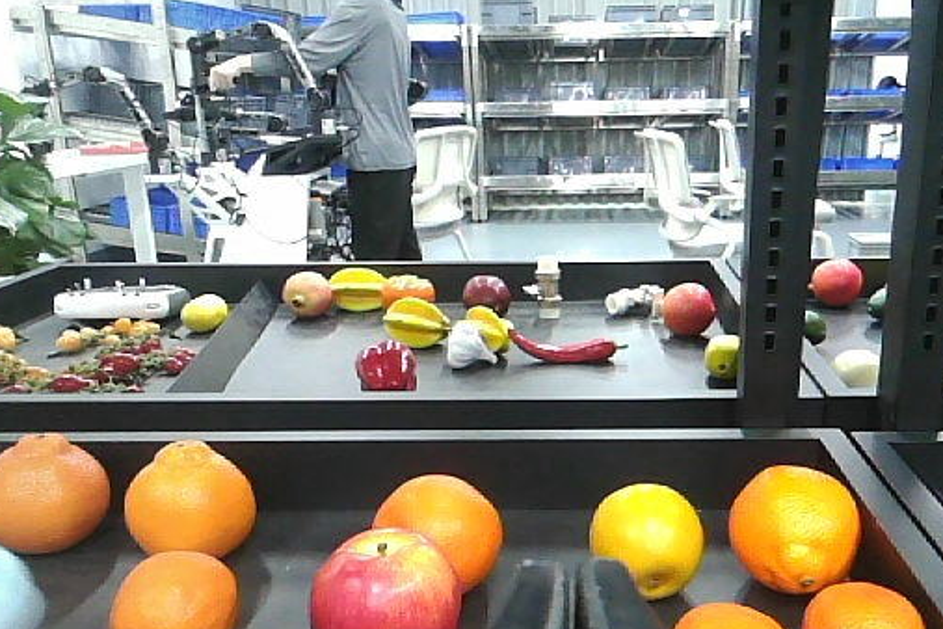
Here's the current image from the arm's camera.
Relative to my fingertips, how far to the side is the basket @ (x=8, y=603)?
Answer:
That's 24.3 cm to the left.
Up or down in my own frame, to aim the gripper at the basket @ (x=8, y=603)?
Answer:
Go down.
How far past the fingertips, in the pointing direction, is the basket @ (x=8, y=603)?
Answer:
Approx. 24.3 cm.
